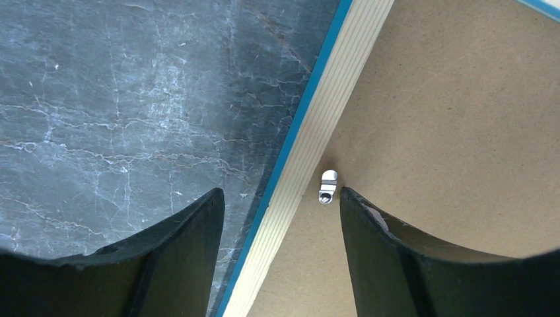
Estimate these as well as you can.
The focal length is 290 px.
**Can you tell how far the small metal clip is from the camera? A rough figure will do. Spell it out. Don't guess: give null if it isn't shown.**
Fifteen centimetres

